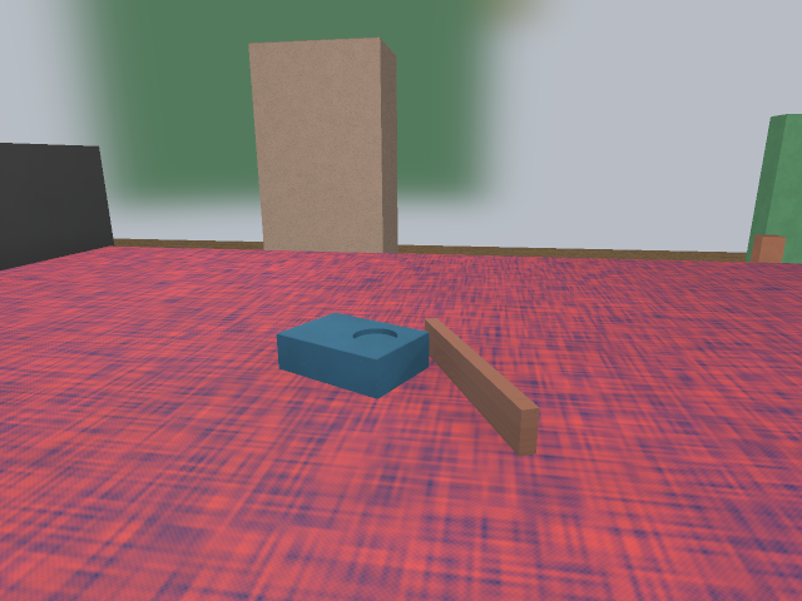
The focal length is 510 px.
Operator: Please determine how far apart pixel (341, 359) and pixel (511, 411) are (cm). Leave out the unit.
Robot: 10.7
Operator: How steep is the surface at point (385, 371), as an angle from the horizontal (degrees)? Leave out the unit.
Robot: 90
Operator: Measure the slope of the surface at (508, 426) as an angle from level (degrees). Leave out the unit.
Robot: 90
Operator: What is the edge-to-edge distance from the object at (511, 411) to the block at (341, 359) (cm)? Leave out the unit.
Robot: 0.6
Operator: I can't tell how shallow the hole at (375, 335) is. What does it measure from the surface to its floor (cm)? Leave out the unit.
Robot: 0.4
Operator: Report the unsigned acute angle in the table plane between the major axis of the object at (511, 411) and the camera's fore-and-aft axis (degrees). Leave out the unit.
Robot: 15
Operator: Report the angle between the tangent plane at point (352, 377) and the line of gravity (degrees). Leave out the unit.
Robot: 0
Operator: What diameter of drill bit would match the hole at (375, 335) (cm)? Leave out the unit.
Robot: 2.8
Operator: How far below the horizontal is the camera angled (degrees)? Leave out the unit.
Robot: 15
